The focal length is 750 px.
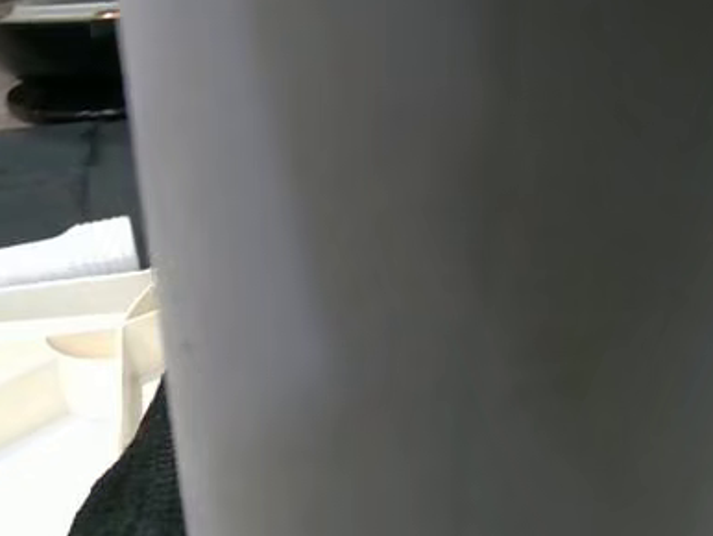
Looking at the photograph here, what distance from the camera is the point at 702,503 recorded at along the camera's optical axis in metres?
0.056

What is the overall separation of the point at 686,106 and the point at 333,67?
0.068ft

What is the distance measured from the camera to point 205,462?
61 mm

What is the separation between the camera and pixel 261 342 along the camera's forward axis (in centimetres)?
5.3

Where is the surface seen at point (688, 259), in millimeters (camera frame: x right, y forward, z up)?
(21, 48, 1)

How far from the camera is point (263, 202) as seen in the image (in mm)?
49

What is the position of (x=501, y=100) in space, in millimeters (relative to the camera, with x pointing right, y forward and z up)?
(8, 44, 10)

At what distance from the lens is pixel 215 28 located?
0.151 feet

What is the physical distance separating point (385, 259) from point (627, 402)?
19 mm

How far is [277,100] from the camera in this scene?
4.6 cm

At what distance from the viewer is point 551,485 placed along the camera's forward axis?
54 millimetres

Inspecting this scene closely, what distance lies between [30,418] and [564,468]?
0.310 meters

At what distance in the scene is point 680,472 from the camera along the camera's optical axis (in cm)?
5.4

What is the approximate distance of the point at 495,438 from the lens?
5.2 cm

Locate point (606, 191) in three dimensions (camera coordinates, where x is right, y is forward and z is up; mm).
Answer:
(15, 45, 5)
